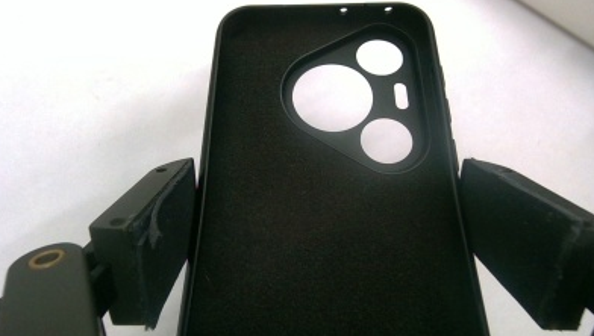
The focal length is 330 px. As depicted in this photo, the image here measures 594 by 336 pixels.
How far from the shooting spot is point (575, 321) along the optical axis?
0.066 meters

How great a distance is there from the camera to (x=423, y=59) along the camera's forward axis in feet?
0.348

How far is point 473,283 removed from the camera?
0.268ft

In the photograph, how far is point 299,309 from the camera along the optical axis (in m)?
0.080

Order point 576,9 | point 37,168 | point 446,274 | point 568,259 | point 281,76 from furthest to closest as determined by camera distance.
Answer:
point 576,9 > point 37,168 > point 281,76 > point 446,274 > point 568,259

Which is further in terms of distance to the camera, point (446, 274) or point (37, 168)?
point (37, 168)

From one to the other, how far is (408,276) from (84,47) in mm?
221

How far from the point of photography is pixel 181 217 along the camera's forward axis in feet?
0.267

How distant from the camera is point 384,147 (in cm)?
19.6

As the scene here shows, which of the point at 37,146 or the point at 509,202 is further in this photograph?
the point at 37,146

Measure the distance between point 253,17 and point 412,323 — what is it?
10.3 centimetres

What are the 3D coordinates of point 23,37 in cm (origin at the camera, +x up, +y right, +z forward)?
(7.9, -16.5, 19.6)

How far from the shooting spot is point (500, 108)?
228 millimetres

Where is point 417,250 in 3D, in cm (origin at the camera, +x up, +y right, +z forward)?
(-2.1, 3.1, 8.5)

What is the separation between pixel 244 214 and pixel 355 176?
0.107ft

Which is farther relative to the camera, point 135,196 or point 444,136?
point 444,136

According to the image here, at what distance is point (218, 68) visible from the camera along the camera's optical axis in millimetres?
105

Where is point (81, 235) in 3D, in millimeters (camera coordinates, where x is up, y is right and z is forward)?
(-31, -98, 147)

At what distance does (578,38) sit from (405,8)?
272mm

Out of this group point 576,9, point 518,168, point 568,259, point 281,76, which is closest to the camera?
point 568,259

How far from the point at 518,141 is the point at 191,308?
22.4 cm

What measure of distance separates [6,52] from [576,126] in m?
0.368

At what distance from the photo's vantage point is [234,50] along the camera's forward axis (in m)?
0.107
